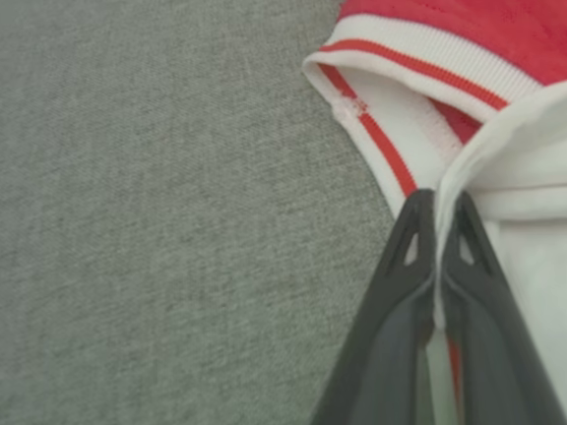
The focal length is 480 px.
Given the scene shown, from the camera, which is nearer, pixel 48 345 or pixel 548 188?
pixel 548 188

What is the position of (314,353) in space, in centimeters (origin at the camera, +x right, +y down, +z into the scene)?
(0.7, 2.9, 10.3)

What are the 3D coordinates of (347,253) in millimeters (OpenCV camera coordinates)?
(14, 9, 110)

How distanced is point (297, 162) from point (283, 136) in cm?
1.0

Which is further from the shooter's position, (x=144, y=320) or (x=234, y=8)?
(x=234, y=8)

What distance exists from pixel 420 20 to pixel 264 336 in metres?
0.085

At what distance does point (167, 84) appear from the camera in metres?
0.160

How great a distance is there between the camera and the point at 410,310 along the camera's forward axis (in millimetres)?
74

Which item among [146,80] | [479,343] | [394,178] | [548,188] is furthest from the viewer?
[146,80]

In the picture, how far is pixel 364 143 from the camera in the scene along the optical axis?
12.0 cm

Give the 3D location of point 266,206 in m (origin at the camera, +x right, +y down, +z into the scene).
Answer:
(-0.004, -0.002, 0.124)

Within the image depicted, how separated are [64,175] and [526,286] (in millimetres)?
129

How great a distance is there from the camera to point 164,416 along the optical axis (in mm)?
110

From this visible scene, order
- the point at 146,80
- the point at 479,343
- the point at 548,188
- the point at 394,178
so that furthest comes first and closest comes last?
the point at 146,80
the point at 394,178
the point at 548,188
the point at 479,343

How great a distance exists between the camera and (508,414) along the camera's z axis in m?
0.058

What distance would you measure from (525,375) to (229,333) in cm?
6.7

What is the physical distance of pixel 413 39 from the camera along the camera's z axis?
0.115 m

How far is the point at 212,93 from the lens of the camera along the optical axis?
0.151 m

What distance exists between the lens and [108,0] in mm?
203

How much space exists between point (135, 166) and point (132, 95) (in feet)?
0.095

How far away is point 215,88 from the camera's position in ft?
0.496

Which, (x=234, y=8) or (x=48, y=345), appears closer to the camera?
(x=48, y=345)

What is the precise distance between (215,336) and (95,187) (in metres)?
0.060
